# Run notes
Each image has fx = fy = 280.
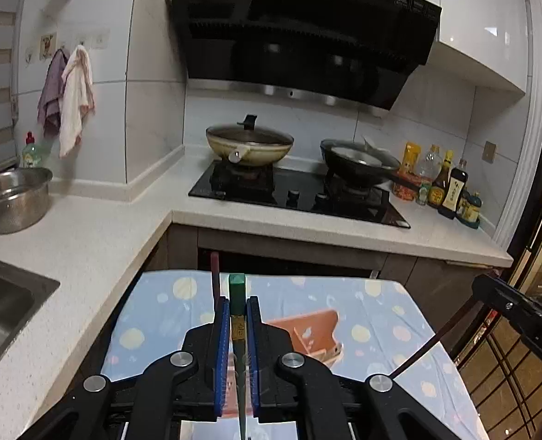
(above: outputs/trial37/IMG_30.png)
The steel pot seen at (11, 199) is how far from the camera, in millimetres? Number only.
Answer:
470
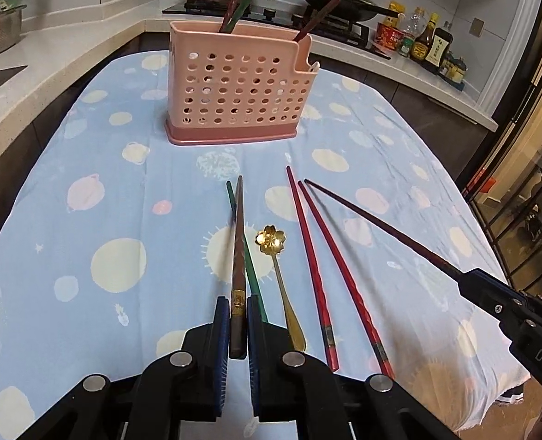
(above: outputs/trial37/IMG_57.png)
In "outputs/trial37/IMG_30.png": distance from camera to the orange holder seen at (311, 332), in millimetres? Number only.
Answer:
395
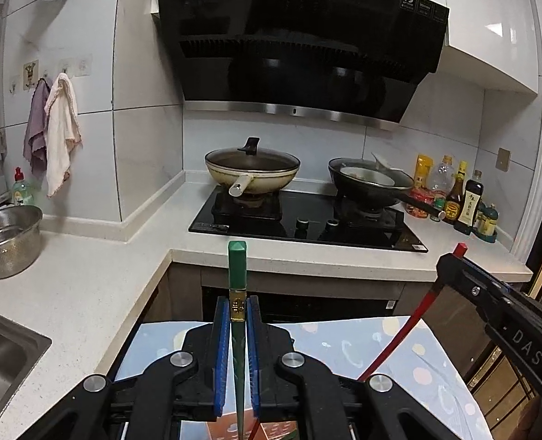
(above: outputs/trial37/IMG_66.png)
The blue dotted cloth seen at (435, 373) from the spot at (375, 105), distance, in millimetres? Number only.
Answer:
941
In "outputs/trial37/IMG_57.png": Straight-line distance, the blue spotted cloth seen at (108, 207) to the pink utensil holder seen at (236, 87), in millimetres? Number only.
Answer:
192
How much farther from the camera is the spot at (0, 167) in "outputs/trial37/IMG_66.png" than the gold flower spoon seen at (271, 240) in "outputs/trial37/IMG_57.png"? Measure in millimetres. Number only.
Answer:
325
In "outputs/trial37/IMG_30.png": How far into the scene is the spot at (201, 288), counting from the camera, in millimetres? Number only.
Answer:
566
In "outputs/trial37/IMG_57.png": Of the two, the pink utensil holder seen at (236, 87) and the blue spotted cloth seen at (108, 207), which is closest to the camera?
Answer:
blue spotted cloth
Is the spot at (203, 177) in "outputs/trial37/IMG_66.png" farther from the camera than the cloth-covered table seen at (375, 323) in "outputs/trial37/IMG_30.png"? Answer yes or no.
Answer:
Yes.
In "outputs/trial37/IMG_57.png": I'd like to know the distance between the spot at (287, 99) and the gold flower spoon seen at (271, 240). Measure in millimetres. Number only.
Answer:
194
